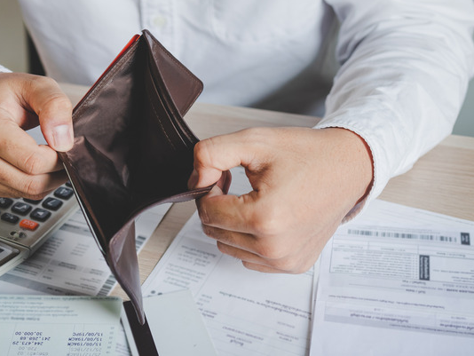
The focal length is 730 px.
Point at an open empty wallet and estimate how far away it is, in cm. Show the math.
Location: (131, 150)
Endpoints: (139, 320), (150, 33)
Size in pixels = √((150 - 139)² + (320 - 33)²) = 287 px
Physical size ≈ 18.8 cm
Depth = focal length × physical size / size in pixels = 730 × 18.8 / 287 = 47.8 cm
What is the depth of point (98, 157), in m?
0.488
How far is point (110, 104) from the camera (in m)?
0.483
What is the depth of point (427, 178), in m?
0.582
